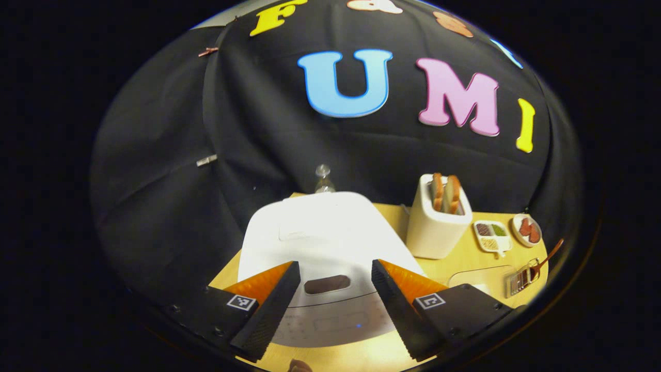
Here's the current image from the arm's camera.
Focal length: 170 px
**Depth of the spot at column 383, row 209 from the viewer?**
about 564 mm

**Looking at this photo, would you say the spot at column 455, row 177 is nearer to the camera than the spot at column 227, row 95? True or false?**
true

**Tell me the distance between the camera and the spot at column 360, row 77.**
about 419 mm

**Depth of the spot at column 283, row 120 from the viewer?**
about 542 mm

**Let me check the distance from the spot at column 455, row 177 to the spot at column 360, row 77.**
about 448 mm

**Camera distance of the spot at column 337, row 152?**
about 576 mm

